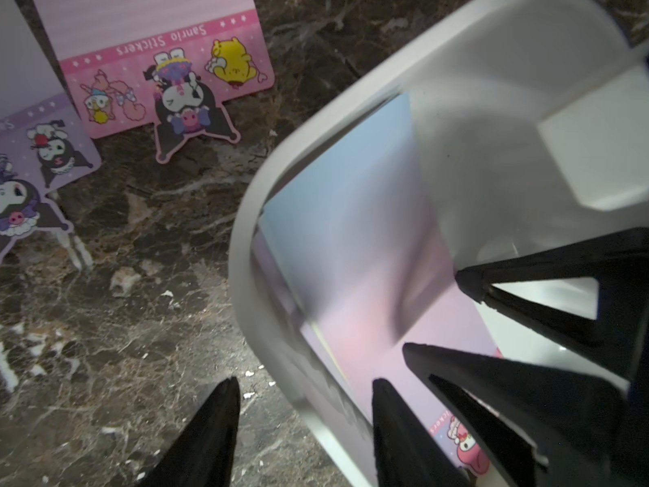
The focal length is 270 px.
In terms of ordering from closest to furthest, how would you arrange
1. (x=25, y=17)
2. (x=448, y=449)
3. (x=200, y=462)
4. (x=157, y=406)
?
1. (x=200, y=462)
2. (x=25, y=17)
3. (x=157, y=406)
4. (x=448, y=449)

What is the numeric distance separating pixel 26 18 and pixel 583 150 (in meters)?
0.208

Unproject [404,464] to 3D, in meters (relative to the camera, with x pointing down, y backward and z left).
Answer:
(0.051, -0.070, -0.019)

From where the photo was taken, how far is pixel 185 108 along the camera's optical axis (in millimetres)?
128

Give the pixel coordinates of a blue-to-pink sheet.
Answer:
[359,236]

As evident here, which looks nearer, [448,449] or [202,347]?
[202,347]

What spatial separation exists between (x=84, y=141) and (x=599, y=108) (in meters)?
0.183

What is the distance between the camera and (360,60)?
14.6 centimetres

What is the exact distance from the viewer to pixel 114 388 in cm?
14.2

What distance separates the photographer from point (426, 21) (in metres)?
0.151

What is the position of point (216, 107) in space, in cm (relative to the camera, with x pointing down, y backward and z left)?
(-6.4, -13.1, 5.5)

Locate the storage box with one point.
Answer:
(243, 286)

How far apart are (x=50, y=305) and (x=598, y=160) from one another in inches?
8.45

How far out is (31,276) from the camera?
12.3cm

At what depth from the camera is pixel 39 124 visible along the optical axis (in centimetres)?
11.4

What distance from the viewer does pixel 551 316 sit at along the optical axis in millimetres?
140

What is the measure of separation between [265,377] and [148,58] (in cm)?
17.1

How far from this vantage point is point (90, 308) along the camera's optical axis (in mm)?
132

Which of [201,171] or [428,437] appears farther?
[201,171]
